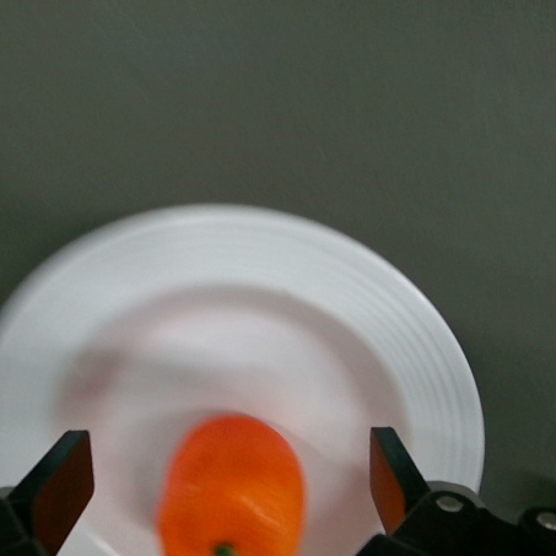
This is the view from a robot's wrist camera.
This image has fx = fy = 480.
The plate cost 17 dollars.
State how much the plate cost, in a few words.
17 dollars
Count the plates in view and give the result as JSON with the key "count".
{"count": 1}
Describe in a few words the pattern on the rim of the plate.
Fine concentric ridges
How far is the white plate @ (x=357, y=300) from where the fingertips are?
about 3.1 inches
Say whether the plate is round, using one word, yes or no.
Yes
